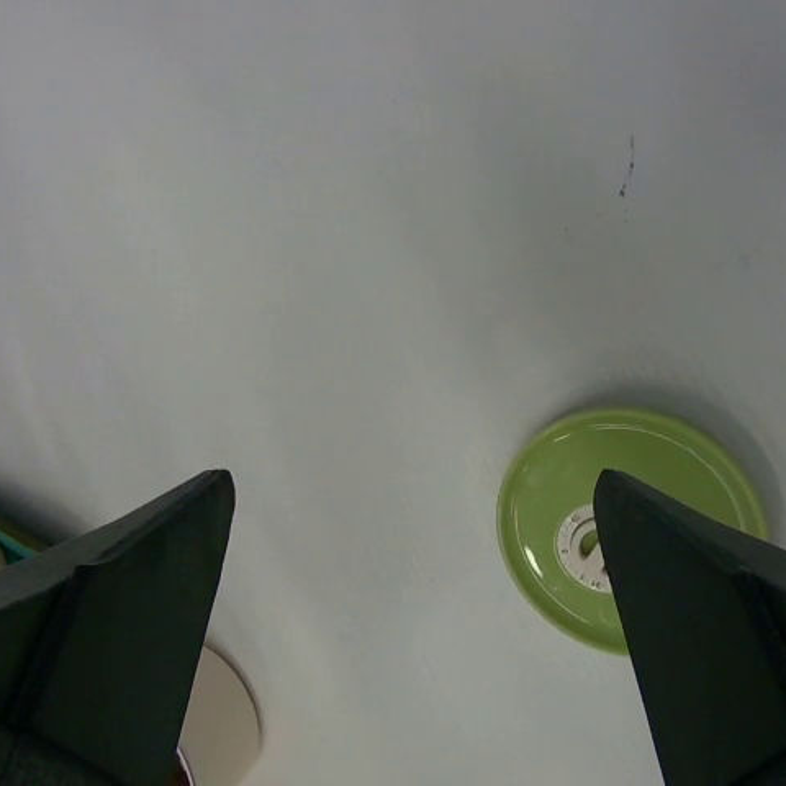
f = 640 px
To bring the tool in line with the lid at <557, 488>, nudge it right.
